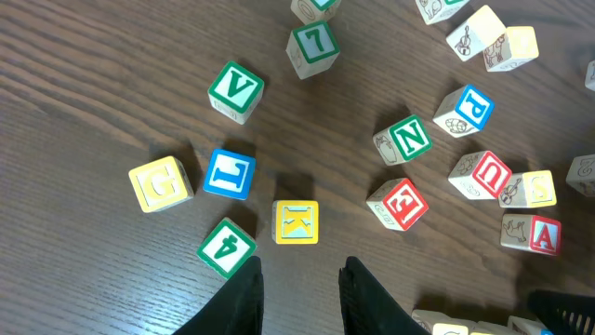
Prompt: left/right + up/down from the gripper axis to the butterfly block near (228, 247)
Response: Left by 4.7 cm, then down by 6.5 cm.

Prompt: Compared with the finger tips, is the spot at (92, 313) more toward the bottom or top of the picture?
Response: Bottom.

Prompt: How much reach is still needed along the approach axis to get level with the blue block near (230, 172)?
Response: Roughly 11.4 cm.

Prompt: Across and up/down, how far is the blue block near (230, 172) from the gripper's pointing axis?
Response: Left by 4.7 cm, then down by 2.2 cm.

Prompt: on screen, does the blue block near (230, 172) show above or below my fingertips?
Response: Above.

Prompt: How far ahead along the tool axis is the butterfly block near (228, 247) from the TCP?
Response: Roughly 8.7 cm.

